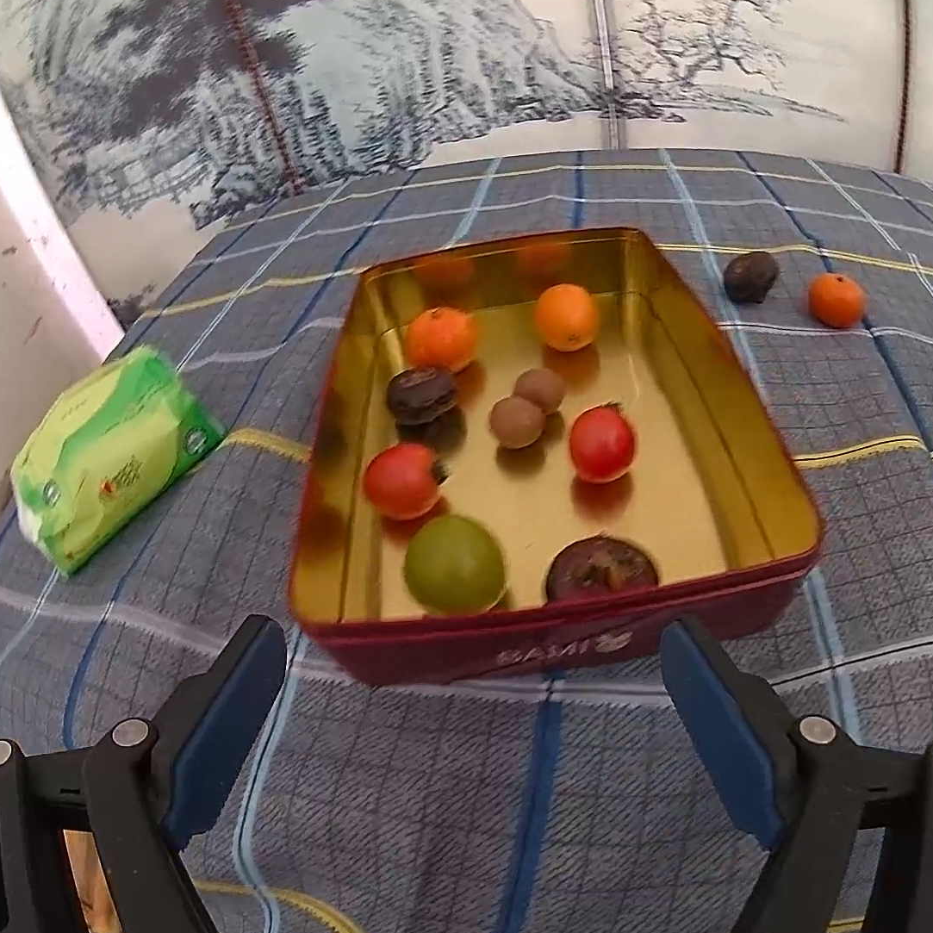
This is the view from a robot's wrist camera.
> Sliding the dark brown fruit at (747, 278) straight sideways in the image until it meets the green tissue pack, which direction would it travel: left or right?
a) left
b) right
a
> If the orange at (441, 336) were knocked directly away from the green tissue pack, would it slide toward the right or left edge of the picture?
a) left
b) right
b
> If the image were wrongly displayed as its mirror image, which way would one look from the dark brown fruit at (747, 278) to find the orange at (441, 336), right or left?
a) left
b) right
b
